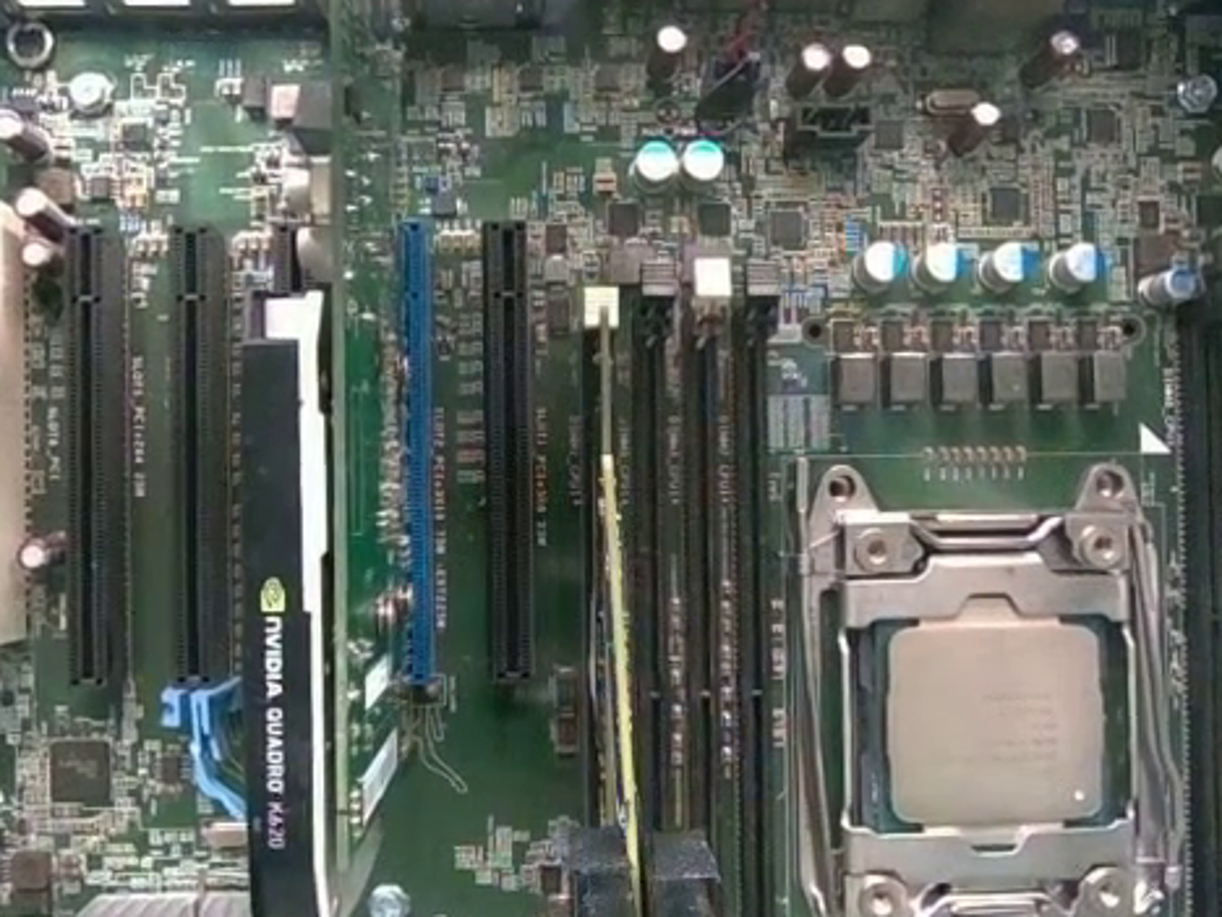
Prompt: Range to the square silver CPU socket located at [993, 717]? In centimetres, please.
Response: About 21 centimetres from the camera.

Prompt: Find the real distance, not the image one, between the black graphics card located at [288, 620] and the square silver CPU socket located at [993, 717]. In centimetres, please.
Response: Close to 14 centimetres.

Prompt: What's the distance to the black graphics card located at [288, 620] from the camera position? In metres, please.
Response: Its depth is about 0.14 metres.

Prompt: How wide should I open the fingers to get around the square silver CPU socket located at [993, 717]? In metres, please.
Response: 0.04 metres, roughly.

